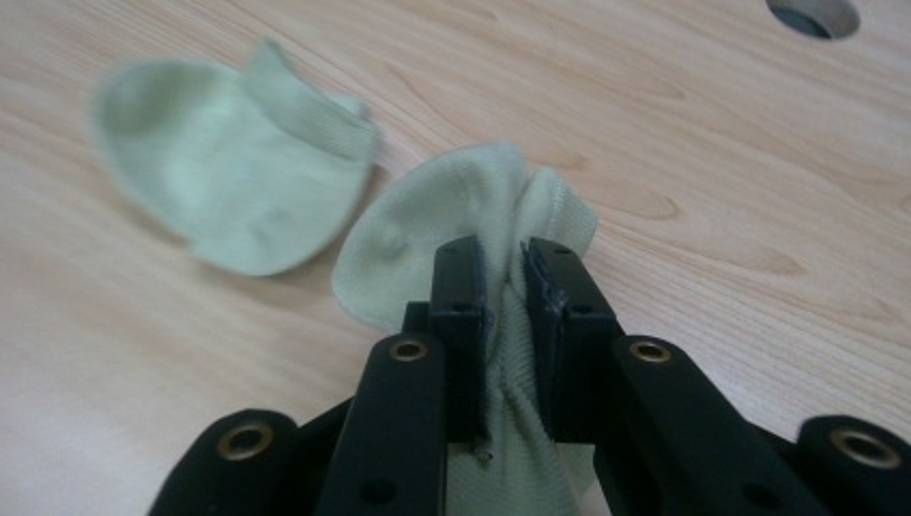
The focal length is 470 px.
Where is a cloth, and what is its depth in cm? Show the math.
Location: (239, 153)
Opposite edges: (119, 70), (343, 223)
Size in the image = √((343 − 119)² + (223 − 70)²) = 271 px
True size ≈ 9.7 cm
Distance from the camera = focal length × true size / size in the image = 470 × 9.7 / 271 = 16.8 cm
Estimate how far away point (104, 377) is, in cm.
14.5
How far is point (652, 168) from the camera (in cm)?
19.6
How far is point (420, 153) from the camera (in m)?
0.190
